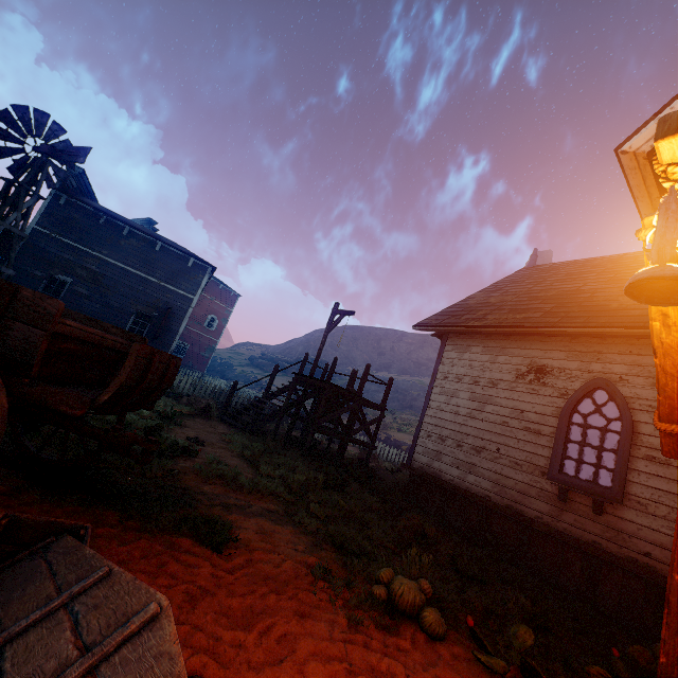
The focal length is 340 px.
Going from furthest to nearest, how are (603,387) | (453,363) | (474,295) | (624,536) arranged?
(474,295)
(453,363)
(603,387)
(624,536)

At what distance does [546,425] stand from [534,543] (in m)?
2.33

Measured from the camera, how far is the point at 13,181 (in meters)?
11.9

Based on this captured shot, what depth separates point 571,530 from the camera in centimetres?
623

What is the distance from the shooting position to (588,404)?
587 inches

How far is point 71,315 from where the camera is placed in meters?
3.93

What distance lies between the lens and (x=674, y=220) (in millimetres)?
1207

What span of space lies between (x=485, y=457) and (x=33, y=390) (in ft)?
26.8

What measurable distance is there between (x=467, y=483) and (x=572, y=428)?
34.9 ft

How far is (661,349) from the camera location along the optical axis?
6.13ft

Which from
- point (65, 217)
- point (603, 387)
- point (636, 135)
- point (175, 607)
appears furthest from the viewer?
point (65, 217)

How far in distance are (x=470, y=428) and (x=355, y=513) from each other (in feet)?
14.1

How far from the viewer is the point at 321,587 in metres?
3.17

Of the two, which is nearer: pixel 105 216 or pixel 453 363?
pixel 453 363

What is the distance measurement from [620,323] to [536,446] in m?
2.94

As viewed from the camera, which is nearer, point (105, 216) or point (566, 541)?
point (566, 541)

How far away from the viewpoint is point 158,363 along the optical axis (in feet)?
10.5

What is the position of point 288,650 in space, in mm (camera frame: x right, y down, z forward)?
(-337, 2092, 2273)

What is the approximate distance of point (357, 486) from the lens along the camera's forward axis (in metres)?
8.52

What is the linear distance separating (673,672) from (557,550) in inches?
226

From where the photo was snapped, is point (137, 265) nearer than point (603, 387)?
No

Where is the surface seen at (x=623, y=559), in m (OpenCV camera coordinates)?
(4.62, 3.59, 5.51)

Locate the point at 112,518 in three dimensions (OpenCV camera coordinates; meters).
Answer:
(-2.06, 1.63, 3.09)
